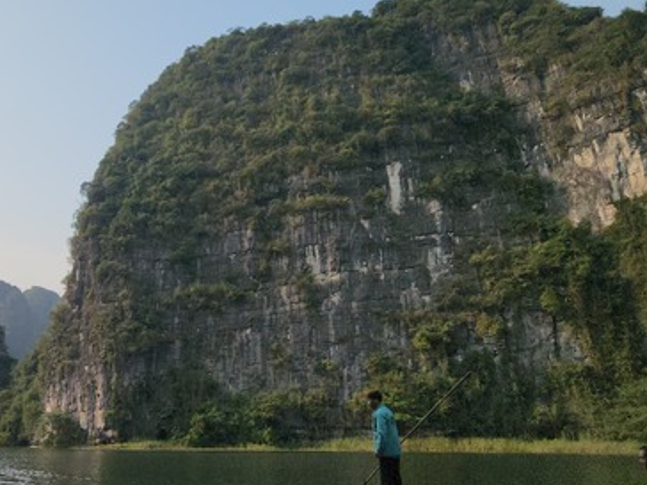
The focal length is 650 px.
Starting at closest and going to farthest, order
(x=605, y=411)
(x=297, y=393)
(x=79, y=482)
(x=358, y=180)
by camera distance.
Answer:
(x=79, y=482), (x=605, y=411), (x=297, y=393), (x=358, y=180)

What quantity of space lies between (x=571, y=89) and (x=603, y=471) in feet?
172

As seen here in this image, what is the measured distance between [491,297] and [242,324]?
25.1 metres

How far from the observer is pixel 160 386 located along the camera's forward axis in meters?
69.0

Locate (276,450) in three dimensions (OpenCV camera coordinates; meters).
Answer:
(-4.12, 17.84, 55.03)

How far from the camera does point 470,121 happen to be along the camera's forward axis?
77657mm

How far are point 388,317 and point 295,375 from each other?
35.8ft

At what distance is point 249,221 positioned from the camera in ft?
246

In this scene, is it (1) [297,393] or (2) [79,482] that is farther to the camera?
(1) [297,393]

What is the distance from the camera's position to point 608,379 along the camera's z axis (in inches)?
2208

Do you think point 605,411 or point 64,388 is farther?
point 64,388

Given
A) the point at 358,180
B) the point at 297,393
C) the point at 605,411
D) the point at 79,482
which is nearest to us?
the point at 79,482

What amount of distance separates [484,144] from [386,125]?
10702 mm

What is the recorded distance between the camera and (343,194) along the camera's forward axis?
7445 cm

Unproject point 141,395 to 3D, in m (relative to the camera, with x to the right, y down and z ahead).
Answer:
(-20.04, 16.89, 68.49)

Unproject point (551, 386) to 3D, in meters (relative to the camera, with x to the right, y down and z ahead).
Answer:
(18.38, 12.06, 57.91)

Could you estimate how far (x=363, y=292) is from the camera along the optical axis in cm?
6870

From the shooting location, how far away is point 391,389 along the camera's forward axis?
6007 centimetres

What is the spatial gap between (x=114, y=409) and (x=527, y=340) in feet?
136

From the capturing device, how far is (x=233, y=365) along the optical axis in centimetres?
6862

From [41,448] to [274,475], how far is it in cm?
4896

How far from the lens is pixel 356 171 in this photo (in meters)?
76.0
